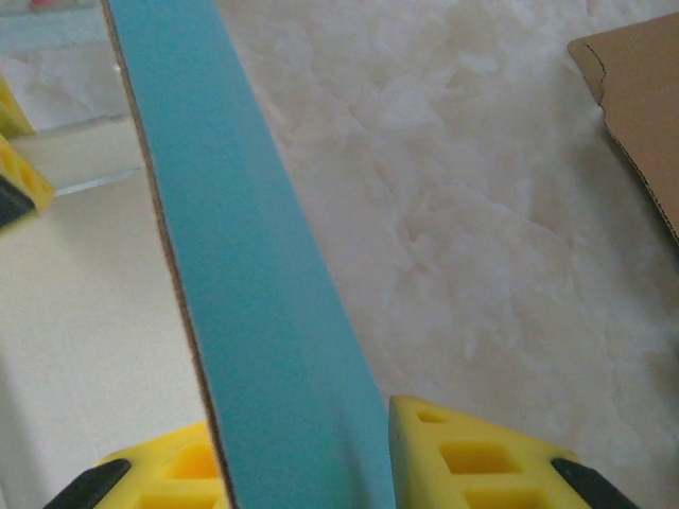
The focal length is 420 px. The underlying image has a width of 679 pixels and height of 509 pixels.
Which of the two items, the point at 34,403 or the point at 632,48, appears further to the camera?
the point at 632,48

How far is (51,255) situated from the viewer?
0.201m

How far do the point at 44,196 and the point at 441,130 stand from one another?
20.3 cm

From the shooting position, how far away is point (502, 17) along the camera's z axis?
0.274 meters

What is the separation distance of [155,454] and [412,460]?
0.041m

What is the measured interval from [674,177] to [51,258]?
353mm

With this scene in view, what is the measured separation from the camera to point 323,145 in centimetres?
23.5

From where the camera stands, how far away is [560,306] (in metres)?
0.238

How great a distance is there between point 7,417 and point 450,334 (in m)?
0.213

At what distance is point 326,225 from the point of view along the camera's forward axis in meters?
0.226

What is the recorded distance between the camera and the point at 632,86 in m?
0.273

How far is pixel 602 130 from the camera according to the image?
0.268 metres

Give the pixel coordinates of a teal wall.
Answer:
[228,234]

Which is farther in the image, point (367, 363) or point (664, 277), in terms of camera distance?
point (664, 277)

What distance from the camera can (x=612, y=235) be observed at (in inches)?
9.95

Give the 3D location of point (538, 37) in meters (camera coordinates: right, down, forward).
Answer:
(0.132, -0.147, 0.275)

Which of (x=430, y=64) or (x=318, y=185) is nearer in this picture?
(x=318, y=185)

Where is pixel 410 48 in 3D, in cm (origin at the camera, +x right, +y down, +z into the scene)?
(4.4, -13.1, 25.7)
